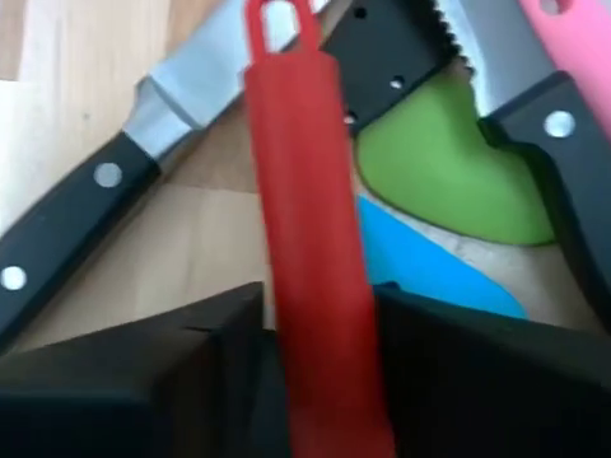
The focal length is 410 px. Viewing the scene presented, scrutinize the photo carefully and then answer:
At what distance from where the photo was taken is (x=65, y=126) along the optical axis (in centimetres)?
11.6

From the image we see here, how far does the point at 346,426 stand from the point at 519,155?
0.079 m

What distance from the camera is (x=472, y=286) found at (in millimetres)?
109

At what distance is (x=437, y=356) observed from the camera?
7.3cm

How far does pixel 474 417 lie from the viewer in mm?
64

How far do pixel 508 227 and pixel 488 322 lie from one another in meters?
0.052

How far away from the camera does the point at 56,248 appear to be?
3.96 inches

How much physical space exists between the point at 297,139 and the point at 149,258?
58 millimetres

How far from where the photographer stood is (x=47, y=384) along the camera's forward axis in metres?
0.036

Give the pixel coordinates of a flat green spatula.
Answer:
(453, 166)

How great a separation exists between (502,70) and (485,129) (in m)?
0.014

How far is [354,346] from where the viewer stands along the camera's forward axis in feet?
0.297

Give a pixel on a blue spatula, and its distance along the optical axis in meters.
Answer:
(442, 266), 0.109 meters

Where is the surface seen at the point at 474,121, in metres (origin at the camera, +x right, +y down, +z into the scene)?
(0.044, -0.028, 0.112)

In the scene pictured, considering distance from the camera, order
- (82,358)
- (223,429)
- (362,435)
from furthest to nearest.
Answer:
1. (362,435)
2. (223,429)
3. (82,358)

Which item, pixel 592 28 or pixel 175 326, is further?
pixel 592 28

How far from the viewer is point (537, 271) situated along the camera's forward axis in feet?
0.373

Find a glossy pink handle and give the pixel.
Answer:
(605, 76)

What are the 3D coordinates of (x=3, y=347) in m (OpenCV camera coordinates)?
(-0.078, 0.031, 0.100)
